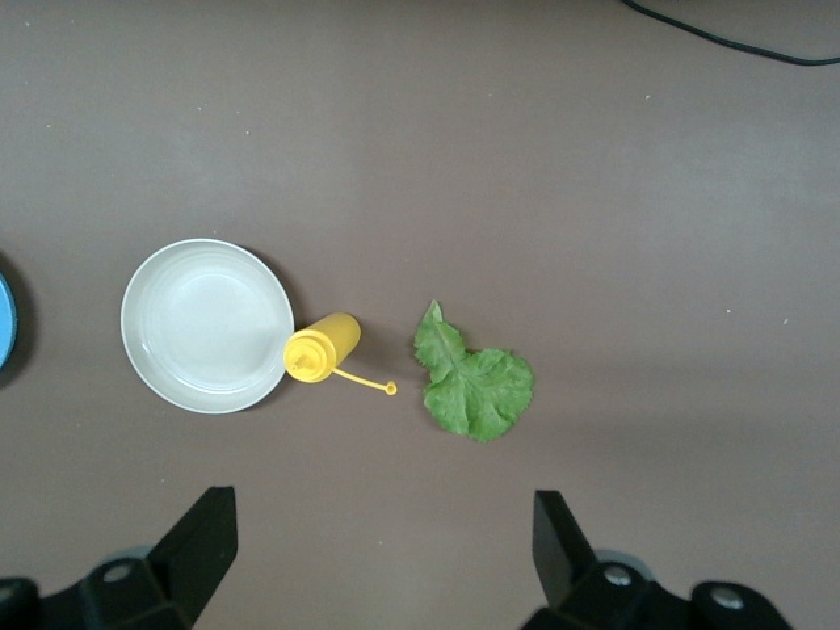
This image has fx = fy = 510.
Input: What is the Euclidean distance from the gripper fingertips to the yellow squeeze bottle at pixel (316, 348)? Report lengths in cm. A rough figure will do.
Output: Roughly 29 centimeters.
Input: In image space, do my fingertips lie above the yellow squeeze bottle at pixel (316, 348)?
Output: No.
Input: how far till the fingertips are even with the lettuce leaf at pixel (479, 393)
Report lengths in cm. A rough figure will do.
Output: 40 centimeters along the approach axis.
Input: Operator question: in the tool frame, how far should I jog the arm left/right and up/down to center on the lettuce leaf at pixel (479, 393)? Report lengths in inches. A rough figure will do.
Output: Go 3 inches right and 3 inches down.
